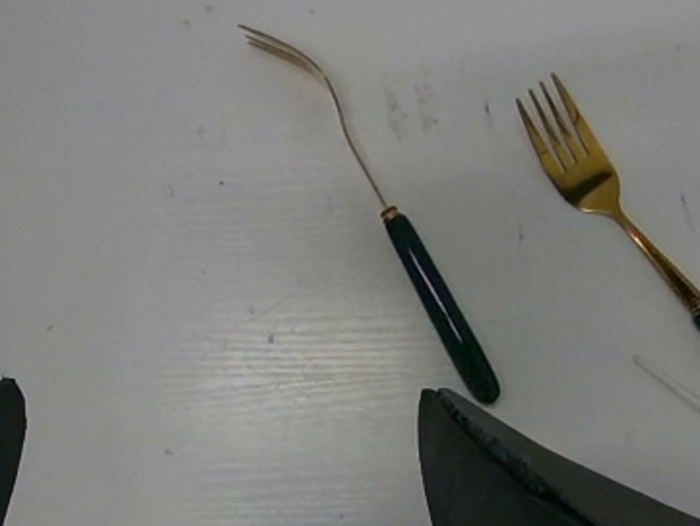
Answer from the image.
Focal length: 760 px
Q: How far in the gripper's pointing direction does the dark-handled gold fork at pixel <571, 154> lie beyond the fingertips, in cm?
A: Approx. 16.5 cm
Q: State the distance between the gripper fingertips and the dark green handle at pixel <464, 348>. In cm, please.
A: Approx. 17.7 cm
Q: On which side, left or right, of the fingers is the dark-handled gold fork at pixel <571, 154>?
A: Right
